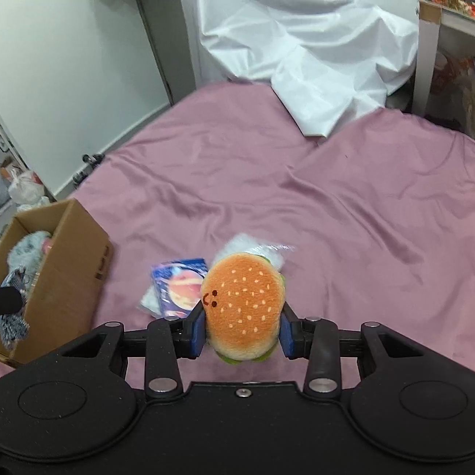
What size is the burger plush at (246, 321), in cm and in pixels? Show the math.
Physical span: about 5.2 cm
Endpoints: (238, 253), (252, 360)
Apparent span = sqrt((252 - 238)^2 + (360 - 253)^2) = 108 px
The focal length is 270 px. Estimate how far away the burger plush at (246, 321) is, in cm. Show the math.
Distance = focal length * physical span / apparent span = 270 * 5.2 / 108 = 13.0 cm
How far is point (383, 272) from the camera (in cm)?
23.3
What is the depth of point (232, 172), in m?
0.368
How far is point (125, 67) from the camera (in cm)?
116.8
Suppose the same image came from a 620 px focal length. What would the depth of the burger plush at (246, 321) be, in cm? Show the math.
Distance = focal length * physical span / apparent span = 620 * 5.2 / 108 = 29.9 cm
